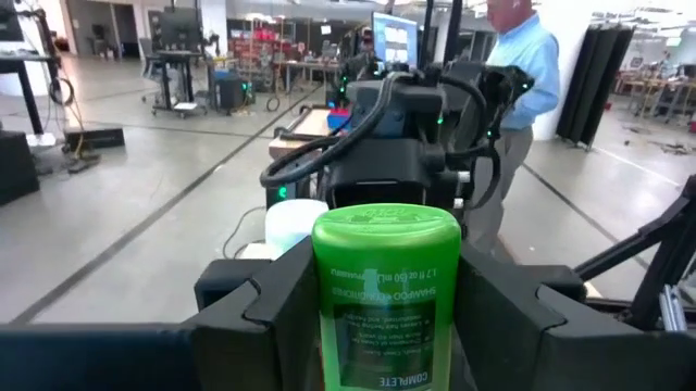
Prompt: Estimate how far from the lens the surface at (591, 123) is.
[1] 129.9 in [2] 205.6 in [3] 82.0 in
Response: 2

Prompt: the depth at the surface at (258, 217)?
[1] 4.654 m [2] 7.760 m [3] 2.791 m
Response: 3

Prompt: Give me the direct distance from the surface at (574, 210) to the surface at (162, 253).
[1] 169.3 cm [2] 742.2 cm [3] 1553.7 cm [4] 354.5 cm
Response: 4

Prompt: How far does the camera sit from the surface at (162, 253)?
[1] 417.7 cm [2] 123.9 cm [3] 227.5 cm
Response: 3

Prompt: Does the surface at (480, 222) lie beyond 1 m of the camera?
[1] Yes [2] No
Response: 1

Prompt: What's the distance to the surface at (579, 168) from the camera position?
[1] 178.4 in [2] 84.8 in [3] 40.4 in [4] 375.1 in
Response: 1

